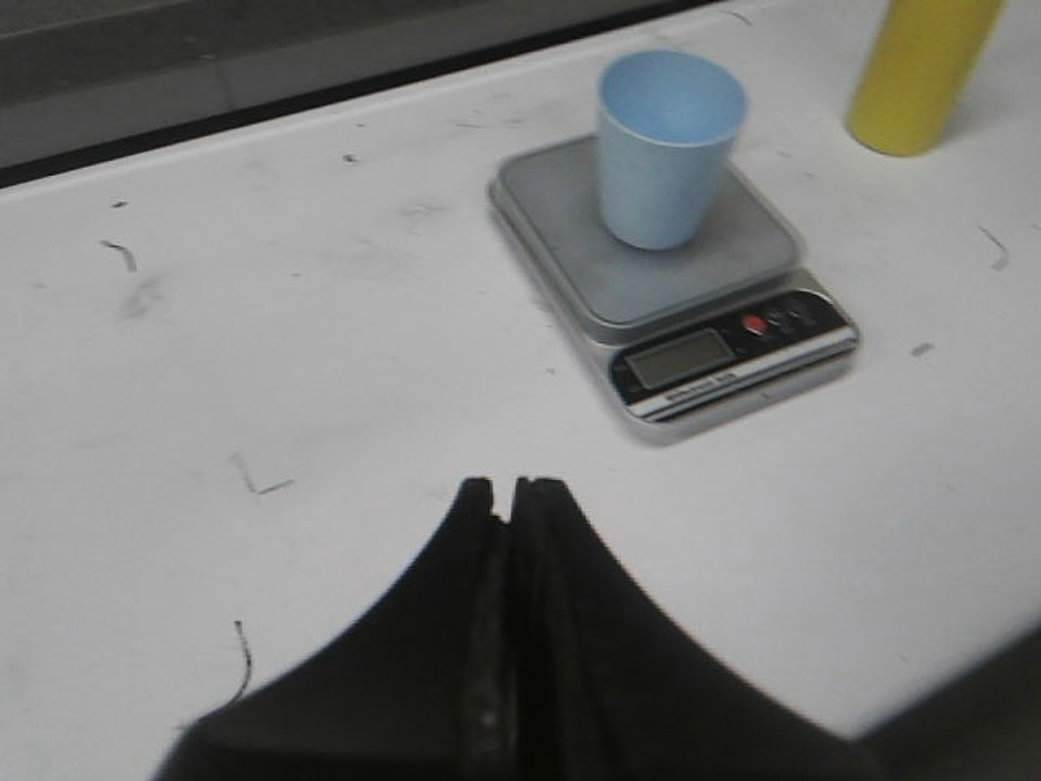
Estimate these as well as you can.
Q1. how long is the thing, the cup seen at column 674, row 109
A1. 10 cm.

Q2. Give me the width of the cup seen at column 674, row 109, please.
A2. 6 cm.

Q3. Along the viewing direction, how far away is the cup seen at column 674, row 109?
A3. 44 cm.

